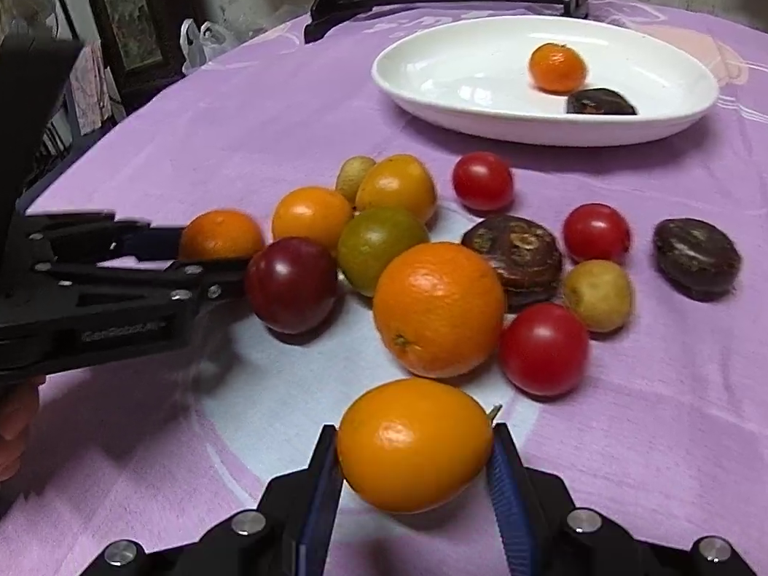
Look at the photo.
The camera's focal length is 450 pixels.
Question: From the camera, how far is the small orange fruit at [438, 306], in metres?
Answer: About 0.137 m.

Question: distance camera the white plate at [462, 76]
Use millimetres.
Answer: About 323 mm.

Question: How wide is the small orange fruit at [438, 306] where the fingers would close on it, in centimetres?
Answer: About 4.2 cm.

